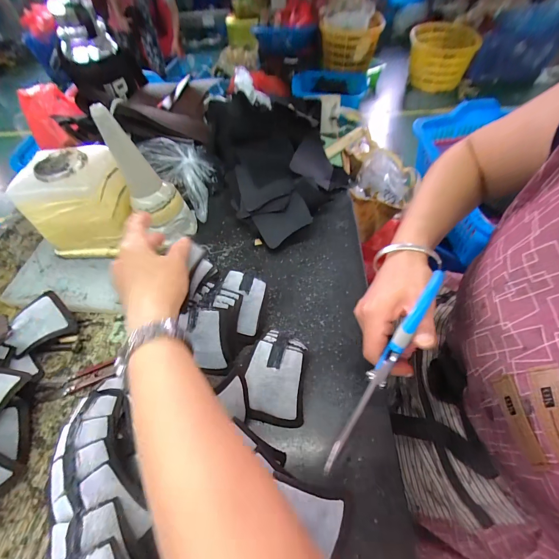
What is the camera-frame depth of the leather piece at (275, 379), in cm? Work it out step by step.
Edge pixels: (276, 330), (271, 424)
Actual span parallel to the image plane ≈ 9.9 cm
Apparent span = √((276 − 271)² + (424 − 330)²) = 94 px
Focal length ≈ 300 px
Depth = focal length × actual span / apparent span = 300 × 9.9 / 94 = 31.6 cm
